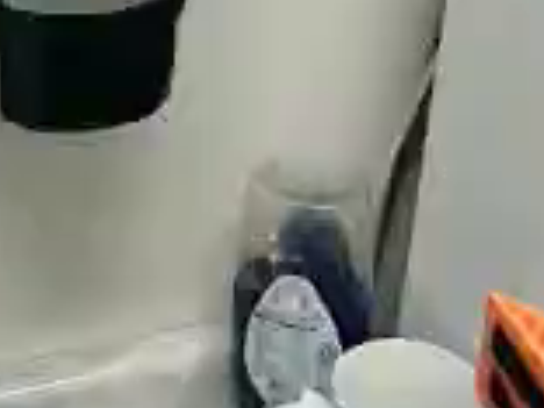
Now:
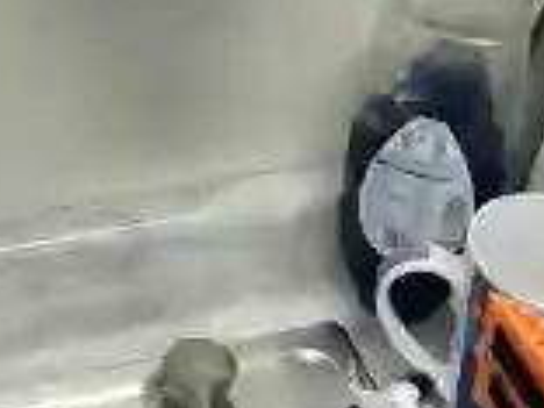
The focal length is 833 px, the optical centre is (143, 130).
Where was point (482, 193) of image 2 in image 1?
[348, 340]
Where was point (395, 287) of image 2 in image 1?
out of view
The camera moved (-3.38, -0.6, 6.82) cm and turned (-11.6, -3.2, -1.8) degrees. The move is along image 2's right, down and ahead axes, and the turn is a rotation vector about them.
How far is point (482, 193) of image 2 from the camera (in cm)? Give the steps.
In image 1: (348, 340)
Lens distortion: small
With the camera's turn undone = (348, 340) rotated by (11.6, 3.2, 1.8) degrees = (387, 176)
Parallax in x = 387 - 482 = -95 px
Pixels from centre = 387 - 143 = 244 px
Depth = (focal length * move right - pixels from centre * move ahead) / parallax = (833 * (-3.38) - 244 * 6.82) / (-95) = (-2815.54 - 1664.08) / (-95) = -4479.62 / (-95) = 47.2 cm
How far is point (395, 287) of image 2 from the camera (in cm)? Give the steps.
In image 1: out of view, so can't triangulate
Depth: about 48.8 cm
